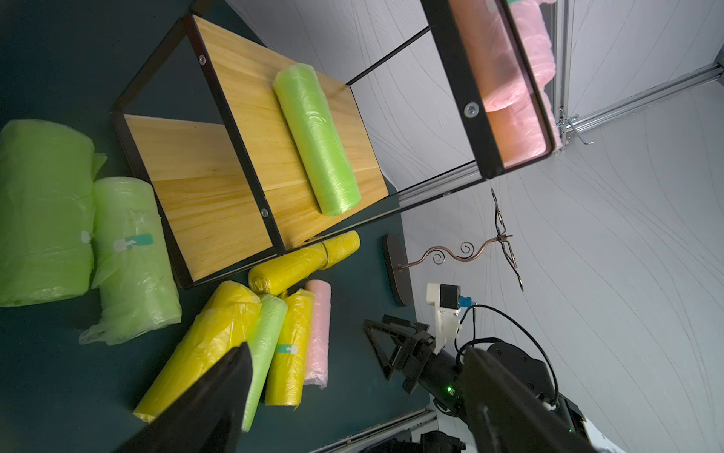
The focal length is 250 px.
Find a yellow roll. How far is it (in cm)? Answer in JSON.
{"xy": [285, 381], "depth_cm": 33.1}
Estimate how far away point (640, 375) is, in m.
0.57
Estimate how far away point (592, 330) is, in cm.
63.8
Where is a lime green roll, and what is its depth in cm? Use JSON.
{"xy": [305, 107], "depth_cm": 24.7}
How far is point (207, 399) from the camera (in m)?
0.07
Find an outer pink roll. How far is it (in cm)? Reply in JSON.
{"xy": [318, 373], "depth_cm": 37.1}
